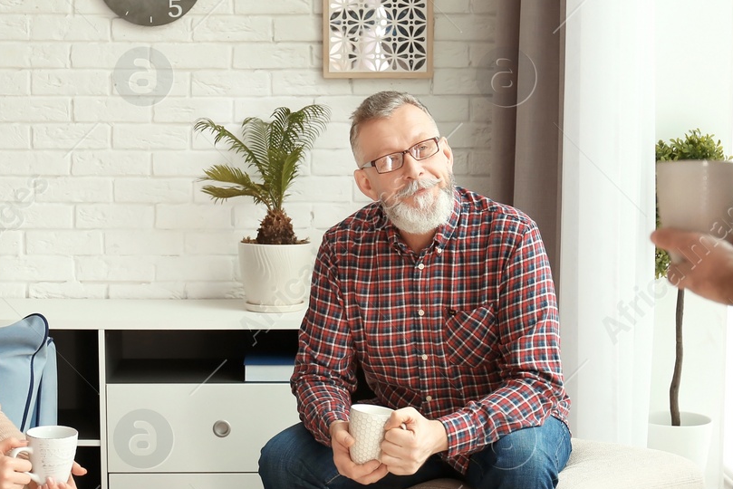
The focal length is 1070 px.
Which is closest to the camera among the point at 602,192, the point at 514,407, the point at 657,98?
the point at 514,407

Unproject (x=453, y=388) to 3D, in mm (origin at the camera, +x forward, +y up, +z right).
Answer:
(2222, -299, 179)

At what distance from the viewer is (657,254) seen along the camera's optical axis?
8.75 feet

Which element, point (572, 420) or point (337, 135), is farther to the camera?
point (337, 135)

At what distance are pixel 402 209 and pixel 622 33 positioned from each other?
28.6 inches

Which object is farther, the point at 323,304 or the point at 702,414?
the point at 702,414

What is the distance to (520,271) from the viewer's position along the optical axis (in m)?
2.16

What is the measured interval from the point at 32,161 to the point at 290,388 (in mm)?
1128

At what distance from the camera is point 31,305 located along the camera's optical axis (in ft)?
10.2

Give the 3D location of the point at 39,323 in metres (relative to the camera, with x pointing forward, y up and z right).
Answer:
(2.42, -0.18, -0.75)

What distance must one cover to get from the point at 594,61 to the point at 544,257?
60 cm

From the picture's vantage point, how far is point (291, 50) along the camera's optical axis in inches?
125

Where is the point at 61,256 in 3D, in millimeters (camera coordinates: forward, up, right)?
(3197, -37, -921)

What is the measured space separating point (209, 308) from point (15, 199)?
71cm

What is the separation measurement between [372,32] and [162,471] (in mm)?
1395

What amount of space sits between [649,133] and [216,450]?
134 centimetres

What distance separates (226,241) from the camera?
3198 mm

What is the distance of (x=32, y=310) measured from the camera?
3.03 m

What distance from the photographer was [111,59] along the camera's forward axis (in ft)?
10.3

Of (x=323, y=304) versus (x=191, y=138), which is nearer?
(x=323, y=304)

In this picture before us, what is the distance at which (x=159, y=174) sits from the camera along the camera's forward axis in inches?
125

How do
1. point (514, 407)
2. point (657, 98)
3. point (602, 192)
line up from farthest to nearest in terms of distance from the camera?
1. point (657, 98)
2. point (602, 192)
3. point (514, 407)

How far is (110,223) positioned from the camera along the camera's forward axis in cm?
319
